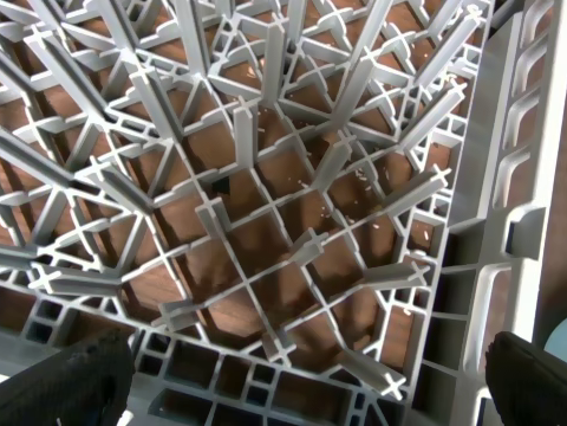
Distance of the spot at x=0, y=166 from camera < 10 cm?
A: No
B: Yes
A

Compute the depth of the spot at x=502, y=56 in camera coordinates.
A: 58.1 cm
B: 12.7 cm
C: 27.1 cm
C

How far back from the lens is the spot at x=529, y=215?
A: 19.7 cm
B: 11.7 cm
A

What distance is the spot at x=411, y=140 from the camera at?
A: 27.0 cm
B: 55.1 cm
A

